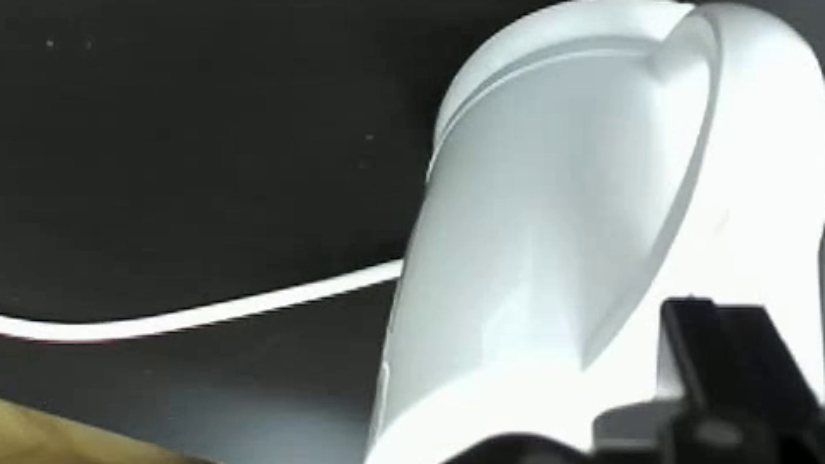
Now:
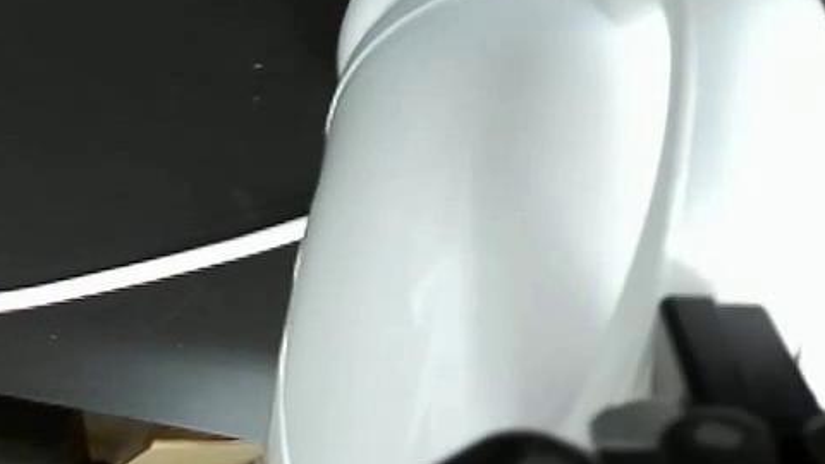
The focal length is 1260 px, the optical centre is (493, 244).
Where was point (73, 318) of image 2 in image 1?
[170, 353]
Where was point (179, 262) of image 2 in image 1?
[273, 304]
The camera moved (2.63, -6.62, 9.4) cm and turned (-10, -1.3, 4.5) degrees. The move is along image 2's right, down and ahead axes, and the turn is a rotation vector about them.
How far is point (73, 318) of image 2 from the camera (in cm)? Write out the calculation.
Same point in image 1: (170, 353)
Lens distortion: small
Without the rotation = (170, 353) rotated by (10, 1.3, -4.5) degrees = (202, 157)
Shift in y = 157 - 318 = -161 px
Pixels from centre = 157 - 244 = -87 px
Depth = (focal length × move down - pixels from centre × move ahead) / shift = (1260 × (-6.62) - (-87) × 9.4) / (-161) = (-8341.2 - (-817.8)) / (-161) = -7523.4 / (-161) = 46.7 cm
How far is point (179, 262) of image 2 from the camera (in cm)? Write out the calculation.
Same point in image 1: (273, 304)
Lens distortion: small
Without the rotation = (273, 304) rotated by (10, 1.3, -4.5) degrees = (298, 100)
Shift in y = 100 - 262 = -162 px
Pixels from centre = 100 - 244 = -144 px
Depth = (focal length × move down - pixels from centre × move ahead) / shift = (1260 × (-6.62) - (-144) × 9.4) / (-162) = (-8341.2 - (-1353.6)) / (-162) = -6987.6 / (-162) = 43.1 cm
